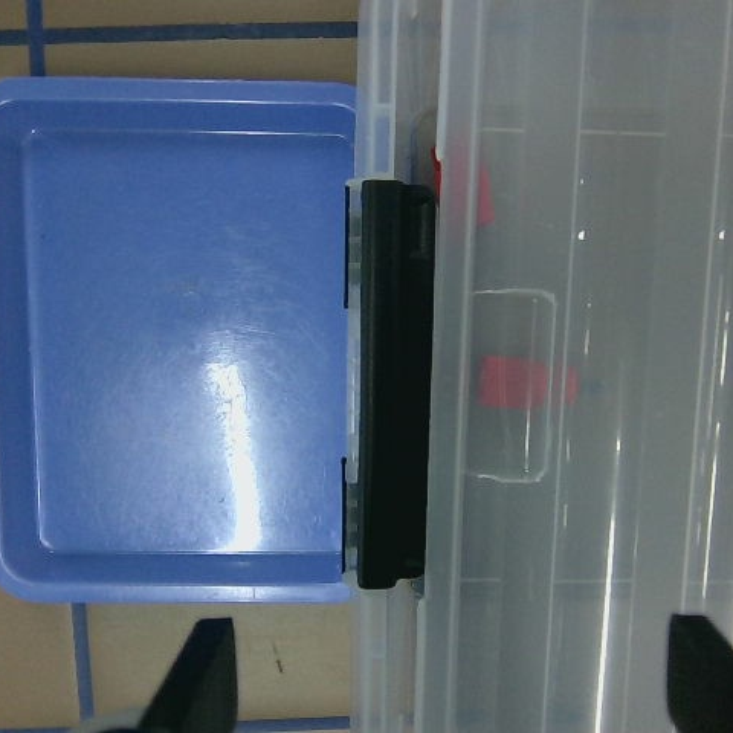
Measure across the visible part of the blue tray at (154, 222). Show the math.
Actual size ≈ 33.0 cm
Edge pixels: (158, 81), (158, 599)
Size in the image = 599 − 81 = 518 px
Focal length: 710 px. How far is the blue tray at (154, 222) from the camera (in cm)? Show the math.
Distance = focal length × actual size / size in the image = 710 × 33.0 / 518 = 45.2 cm
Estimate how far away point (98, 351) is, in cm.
47.1
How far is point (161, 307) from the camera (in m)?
0.469
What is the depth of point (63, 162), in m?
0.460
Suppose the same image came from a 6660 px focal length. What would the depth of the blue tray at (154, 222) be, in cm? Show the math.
Distance = focal length × actual size / size in the image = 6660 × 33.0 / 518 = 424.3 cm
